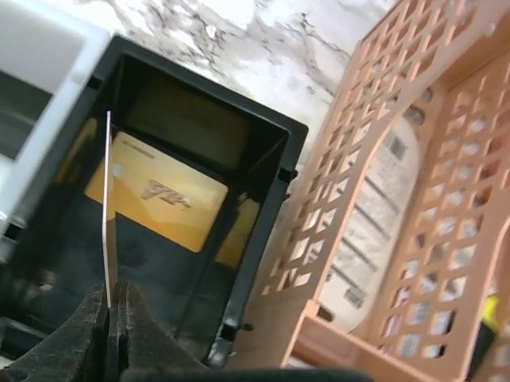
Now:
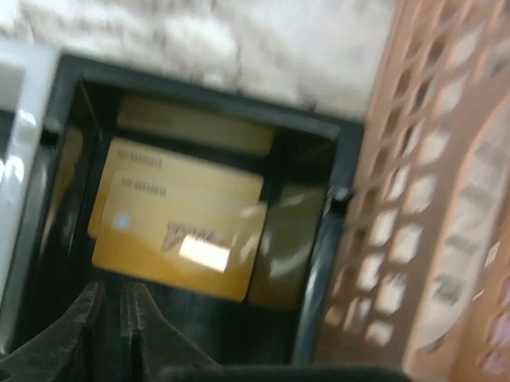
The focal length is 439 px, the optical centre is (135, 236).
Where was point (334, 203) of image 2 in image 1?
[281, 172]
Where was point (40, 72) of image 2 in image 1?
[97, 42]
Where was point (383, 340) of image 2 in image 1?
[301, 282]
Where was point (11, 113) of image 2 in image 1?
[47, 93]
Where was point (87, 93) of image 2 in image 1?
[122, 72]
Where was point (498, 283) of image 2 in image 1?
[391, 293]
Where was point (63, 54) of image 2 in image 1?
[116, 35]
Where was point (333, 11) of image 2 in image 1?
[293, 88]
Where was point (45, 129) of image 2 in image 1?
[93, 77]
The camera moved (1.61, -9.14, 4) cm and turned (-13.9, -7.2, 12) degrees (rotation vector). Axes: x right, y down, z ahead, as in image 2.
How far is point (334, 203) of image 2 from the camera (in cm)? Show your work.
Match in image 1: (281, 172)
Lens distortion: small
Corrected for the turn = (281, 172) rotated by (13.9, 7.2, -12) degrees = (329, 11)
Disparity in y = 11 - 203 = -192 px
Pixels from centre = 11 - 236 = -225 px
Depth = (focal length * move down - pixels from centre * move ahead) / disparity = (439 * (-9.14) - (-225) * 4) / (-192) = (-4012.46 - (-900)) / (-192) = -3112.46 / (-192) = 16.2 cm
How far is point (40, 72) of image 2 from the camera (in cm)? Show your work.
Match in image 1: (97, 42)
Lens distortion: small
Corrected for the turn = (97, 42) rotated by (13.9, 7.2, -12) degrees = (93, -91)
Disparity in y = -91 - 72 = -163 px
Pixels from centre = -91 - 236 = -327 px
Depth = (focal length * move down - pixels from centre * move ahead) / disparity = (439 * (-9.14) - (-327) * 4) / (-163) = (-4012.46 - (-1308)) / (-163) = -2704.46 / (-163) = 16.6 cm
